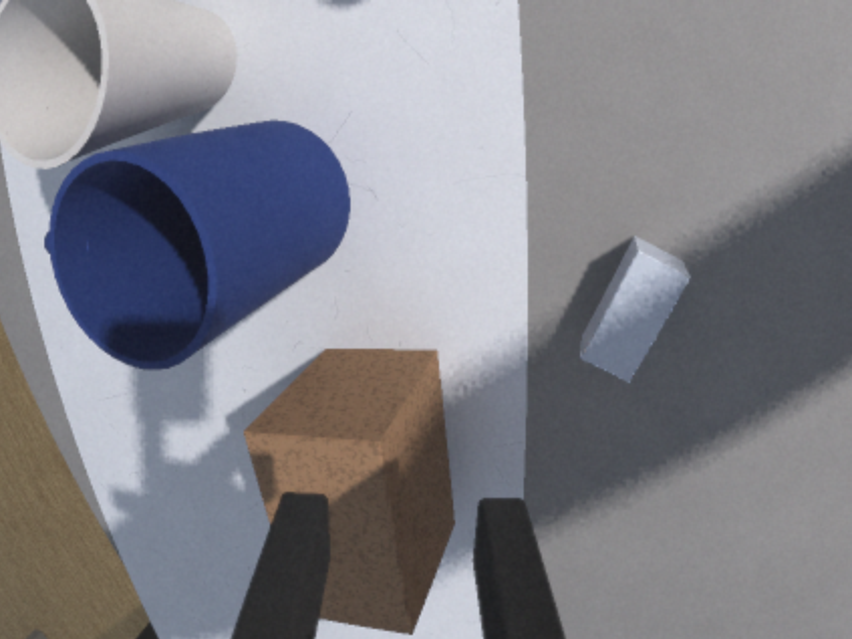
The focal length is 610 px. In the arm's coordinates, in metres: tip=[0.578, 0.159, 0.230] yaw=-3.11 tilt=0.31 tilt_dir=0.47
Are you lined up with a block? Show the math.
Block: pixel (633, 309)
Spot straight below the gripper: (498, 321)
Error right in the image ≈ 0.054 m
Error up in the image ≈ 0.022 m
Image right, in the arm's axes = (cos(yaw), sin(yaw)) = (cos(-3.11), sin(-3.11)) = (-1.000, -0.032)
Image up, in the arm's axes = (-sin(yaw), cos(yaw)) = (0.032, -1.000)
Move = error right × image right + error up × image up = 0.054 × (-1.000, -0.032) + 0.022 × (0.032, -1.000) = (-0.053, -0.024) m
Target = tip + move = (0.578, 0.159) + (-0.053, -0.024) = (0.525, 0.135) m
Distance to move = √((-0.053)² + (-0.024)²) = 0.058 m
Lined up (within 0.02 m)? 0.058 ≥ 0.02, so no
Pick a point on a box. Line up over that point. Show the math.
Box: pixel (367, 472)
Spot straight below the gripper: (498, 321)
Error right in the image ≈ -0.030 m
Error up in the image ≈ -0.031 m
Image right, in the arm's axes = (cos(yaw), sin(yaw)) = (cos(-3.11), sin(-3.11)) = (-1.000, -0.032)
Image up, in the arm's axes = (-sin(yaw), cos(yaw)) = (0.032, -1.000)
Move = error right × image right + error up × image up = -0.030 × (-1.000, -0.032) + (-0.031) × (0.032, -1.000) = (0.029, 0.032) m
Target = tip + move = (0.578, 0.159) + (0.029, 0.032) = (0.607, 0.191) m
Distance to move = √(0.029² + 0.032²) = 0.043 m
Lined up before the move (within 0.02 m)? 0.043 ≥ 0.02, so no
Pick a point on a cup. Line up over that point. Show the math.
Cup: pixel (63, 63)
Spot straight below the gripper: (498, 321)
Error right in the image ≈ -0.175 m
Error up in the image ≈ 0.116 m
Image right, in the arm's axes = (cos(yaw), sin(yaw)) = (cos(-3.11), sin(-3.11)) = (-1.000, -0.032)
Image up, in the arm's axes = (-sin(yaw), cos(yaw)) = (0.032, -1.000)
Move = error right × image right + error up × image up = -0.175 × (-1.000, -0.032) + 0.116 × (0.032, -1.000) = (0.179, -0.110) m
Target = tip + move = (0.578, 0.159) + (0.179, -0.110) = (0.757, 0.049) m
Distance to move = √(0.179² + (-0.110)²) = 0.210 m
Lined up before the move (within 0.02 m)? 0.210 ≥ 0.02, so no
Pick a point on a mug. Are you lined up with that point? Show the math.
Mug: pixel (154, 248)
Spot straight below the gripper: (498, 321)
Error right in the image ≈ -0.136 m
Error up in the image ≈ 0.033 m
Image right, in the arm's axes = (cos(yaw), sin(yaw)) = (cos(-3.11), sin(-3.11)) = (-1.000, -0.032)
Image up, in the arm's axes = (-sin(yaw), cos(yaw)) = (0.032, -1.000)
Move = error right × image right + error up × image up = -0.136 × (-1.000, -0.032) + 0.033 × (0.032, -1.000) = (0.137, -0.029) m
Target = tip + move = (0.578, 0.159) + (0.137, -0.029) = (0.715, 0.130) m
Distance to move = √(0.137² + (-0.029)²) = 0.140 m
Lined up (within 0.02 m)? 0.140 ≥ 0.02, so no
